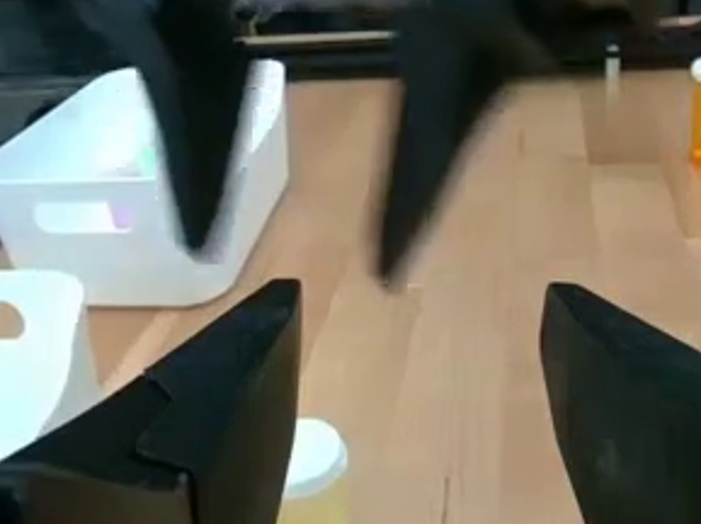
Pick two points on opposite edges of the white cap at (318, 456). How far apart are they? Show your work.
True size: about 2.2 cm
Endpoints: (311, 496), (326, 422)
Apparent size = sqrt((326 - 311)^2 + (496 - 422)^2) = 76 px
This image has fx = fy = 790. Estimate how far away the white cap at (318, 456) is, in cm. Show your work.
Distance from the camera = focal length * true size / apparent size = 790 * 2.2 / 76 = 22.9 cm
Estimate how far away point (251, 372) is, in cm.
7.7
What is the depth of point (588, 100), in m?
0.67
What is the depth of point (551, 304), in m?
0.10
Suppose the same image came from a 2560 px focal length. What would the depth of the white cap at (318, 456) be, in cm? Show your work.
Distance from the camera = focal length * true size / apparent size = 2560 * 2.2 / 76 = 74.1 cm
